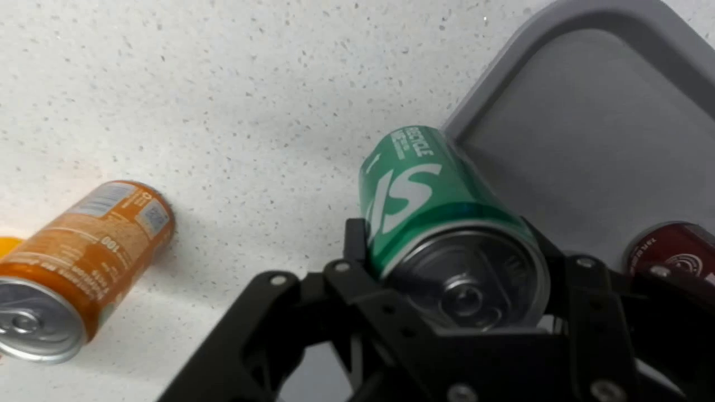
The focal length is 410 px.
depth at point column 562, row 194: 0.271 metres
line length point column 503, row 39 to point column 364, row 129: 0.094 metres
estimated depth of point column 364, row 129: 0.255 metres
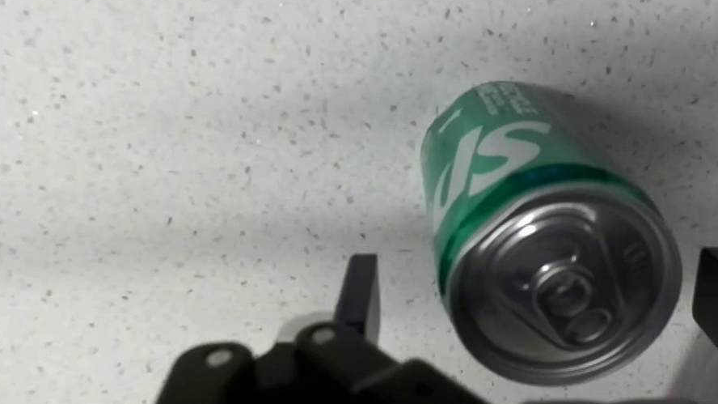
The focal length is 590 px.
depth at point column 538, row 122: 0.162 metres
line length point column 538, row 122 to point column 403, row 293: 0.115 metres
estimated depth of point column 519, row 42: 0.210 metres
